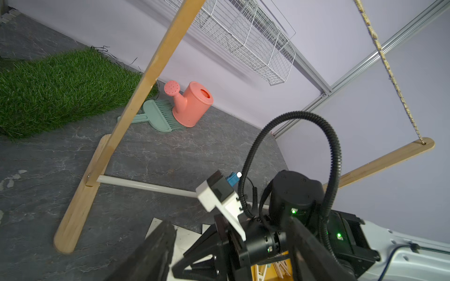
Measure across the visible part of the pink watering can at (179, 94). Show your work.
True size ≈ 14.9 cm
Opposite edges: (166, 83), (203, 114)
Apparent size = √((203 - 166)² + (114 - 83)²) = 48 px
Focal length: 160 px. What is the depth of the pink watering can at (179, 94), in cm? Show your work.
Depth = focal length × true size / apparent size = 160 × 14.9 / 48 = 49.7 cm
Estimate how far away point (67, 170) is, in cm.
29.7
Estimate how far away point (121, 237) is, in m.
0.29
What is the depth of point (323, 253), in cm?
6.6
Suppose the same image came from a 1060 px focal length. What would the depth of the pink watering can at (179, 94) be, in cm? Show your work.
Depth = focal length × true size / apparent size = 1060 × 14.9 / 48 = 329.0 cm
